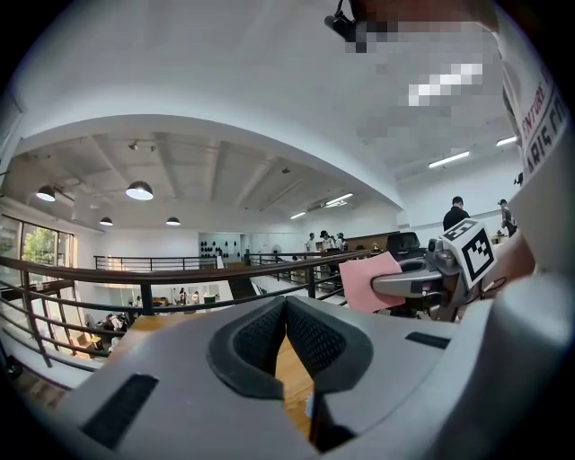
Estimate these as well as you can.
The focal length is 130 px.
> How far is point (275, 137) located from point (292, 210)? Give it in meters.
4.92 m
> I'm trying to figure out if point (292, 210) or point (275, 137) is closer to the camera. Which?
point (275, 137)
> Depth estimate for point (338, 127), please. Give it in meters.
1.99 m
> Point (315, 217) and point (357, 119): which of them is farther from the lens?
point (315, 217)
> Are the camera and point (181, 176) separated by more than 6 m?
no
> Give the depth of point (370, 145) relative to the camera. Give it in meters.
2.63 m
